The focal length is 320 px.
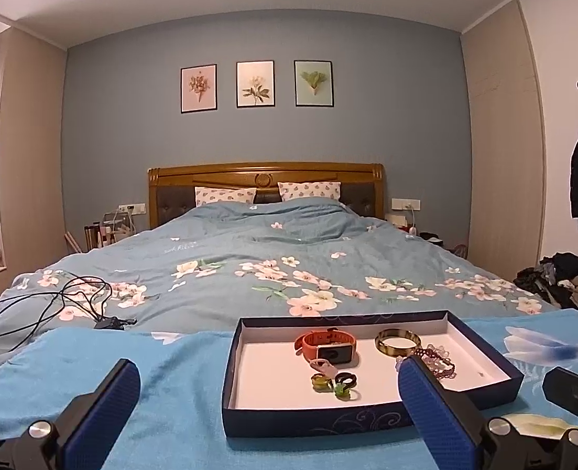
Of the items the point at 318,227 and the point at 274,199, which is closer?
the point at 318,227

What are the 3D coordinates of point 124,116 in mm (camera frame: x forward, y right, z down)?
(2338, -1348, -1036)

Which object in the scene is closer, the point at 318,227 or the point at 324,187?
the point at 318,227

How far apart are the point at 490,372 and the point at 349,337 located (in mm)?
185

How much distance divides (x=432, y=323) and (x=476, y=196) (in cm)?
249.3

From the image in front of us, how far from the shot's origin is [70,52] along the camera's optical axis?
86.73 inches

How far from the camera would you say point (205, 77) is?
2.314m

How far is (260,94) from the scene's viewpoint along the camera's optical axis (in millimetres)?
2349

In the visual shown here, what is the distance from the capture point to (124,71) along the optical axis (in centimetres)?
227.3

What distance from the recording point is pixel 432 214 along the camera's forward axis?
8.275ft

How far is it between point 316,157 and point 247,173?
54.1cm

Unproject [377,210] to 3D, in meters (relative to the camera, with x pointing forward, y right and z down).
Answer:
(2.395, 0.673, -0.193)

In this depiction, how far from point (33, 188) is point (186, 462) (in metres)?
2.741

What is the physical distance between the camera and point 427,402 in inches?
3.26

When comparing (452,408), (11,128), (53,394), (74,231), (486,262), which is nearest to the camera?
(452,408)

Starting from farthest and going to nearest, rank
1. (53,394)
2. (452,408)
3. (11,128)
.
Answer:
(11,128) → (53,394) → (452,408)

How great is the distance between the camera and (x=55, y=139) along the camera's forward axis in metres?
2.240

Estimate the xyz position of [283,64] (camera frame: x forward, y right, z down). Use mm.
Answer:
(2316, -22, -1356)

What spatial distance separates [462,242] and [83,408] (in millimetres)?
2968

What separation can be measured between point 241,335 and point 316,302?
1.019 ft

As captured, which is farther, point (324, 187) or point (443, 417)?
point (324, 187)

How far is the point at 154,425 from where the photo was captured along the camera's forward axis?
0.748 feet

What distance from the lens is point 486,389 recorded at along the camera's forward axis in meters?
0.235
